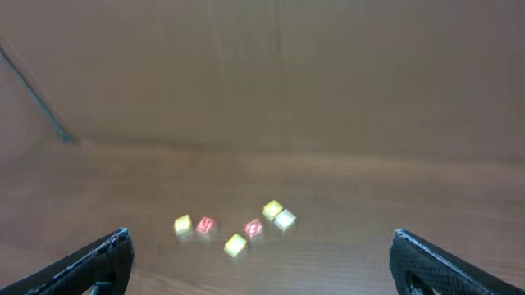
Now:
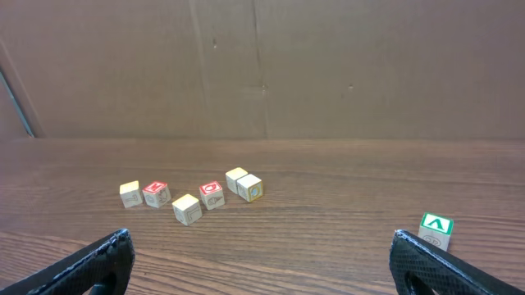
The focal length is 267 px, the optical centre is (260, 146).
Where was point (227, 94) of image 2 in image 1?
[253, 115]
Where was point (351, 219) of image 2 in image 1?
[372, 257]
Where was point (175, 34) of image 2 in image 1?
[199, 61]
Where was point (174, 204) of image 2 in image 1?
[226, 245]
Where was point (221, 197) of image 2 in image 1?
[261, 232]
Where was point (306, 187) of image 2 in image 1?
[332, 218]
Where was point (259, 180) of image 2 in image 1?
[294, 218]
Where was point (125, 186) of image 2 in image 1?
[178, 221]
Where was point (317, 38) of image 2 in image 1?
[342, 71]
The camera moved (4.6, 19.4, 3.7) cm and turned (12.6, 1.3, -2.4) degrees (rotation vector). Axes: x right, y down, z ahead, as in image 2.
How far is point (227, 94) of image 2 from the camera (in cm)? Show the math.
In image 1: (253, 115)
Lens distortion: small
Without the rotation = (253, 115) rotated by (-12.6, -1.3, 2.4) degrees = (247, 174)
Disparity in y = 174 - 94 = 80 px
Pixels from centre = 174 - 146 = 28 px
Depth = (focal length × move down - pixels from centre × move ahead) / disparity = (267 × 19.4 - 28 × 3.7) / 80 = (5179.8 - 103.6) / 80 = 5076.2 / 80 = 63.5 cm
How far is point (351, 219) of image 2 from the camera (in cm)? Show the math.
In image 1: (372, 257)
Lens distortion: small
Without the rotation = (372, 257) rotated by (-12.6, -1.3, 2.4) degrees = (372, 338)
Disparity in y = 338 - 219 = 119 px
Pixels from centre = 338 - 146 = 192 px
Depth = (focal length × move down - pixels from centre × move ahead) / disparity = (267 × 19.4 - 192 × 3.7) / 119 = (5179.8 - 710.4) / 119 = 4469.4 / 119 = 37.6 cm
